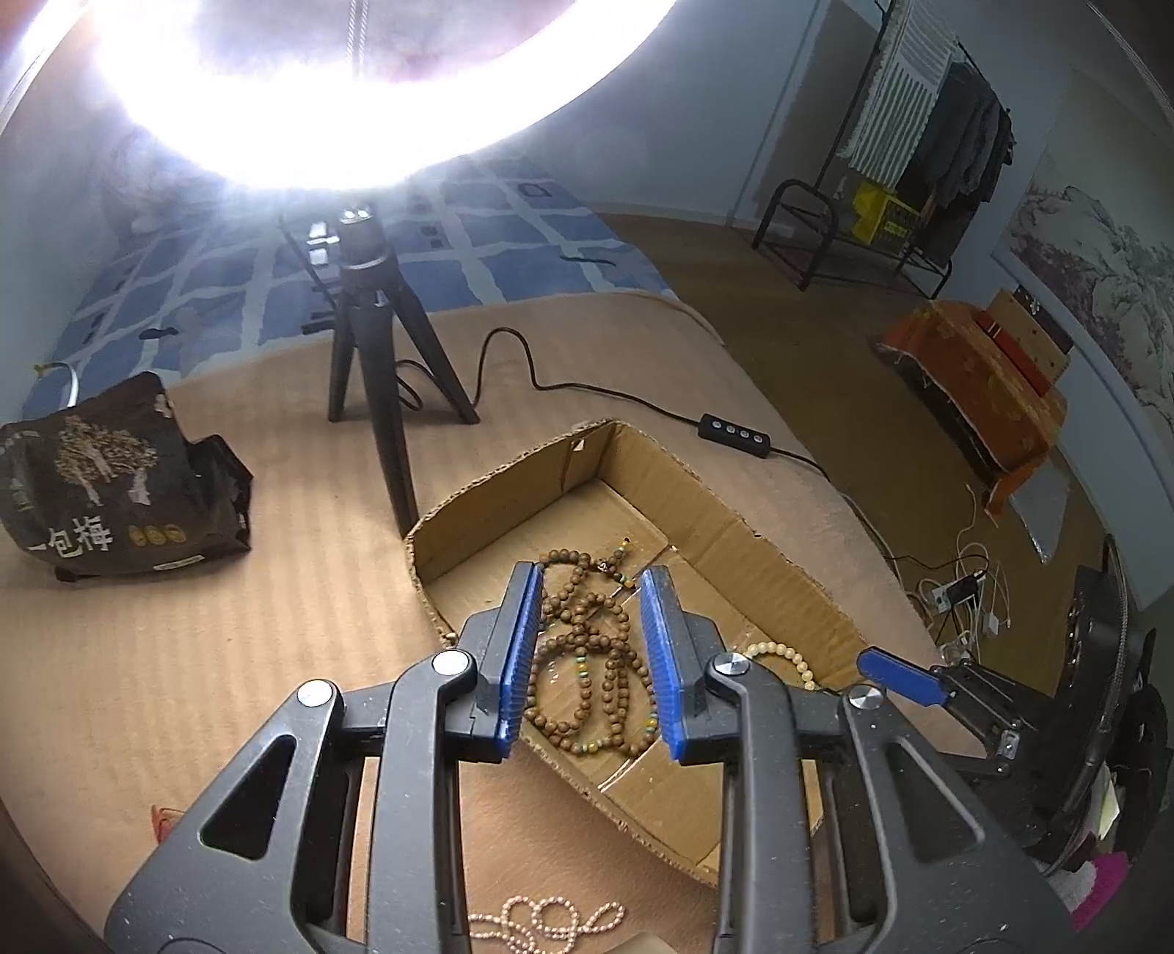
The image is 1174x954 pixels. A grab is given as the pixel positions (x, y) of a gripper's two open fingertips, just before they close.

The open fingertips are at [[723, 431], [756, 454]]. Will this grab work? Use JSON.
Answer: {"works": false, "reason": "too_narrow"}

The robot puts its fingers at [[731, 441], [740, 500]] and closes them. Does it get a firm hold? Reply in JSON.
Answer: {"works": false, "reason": "finger_hits_object"}

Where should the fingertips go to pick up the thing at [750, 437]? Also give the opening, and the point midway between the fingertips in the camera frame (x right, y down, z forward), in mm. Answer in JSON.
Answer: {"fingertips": [[739, 418], [744, 470]], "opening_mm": 66, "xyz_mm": [139, -19, 396]}

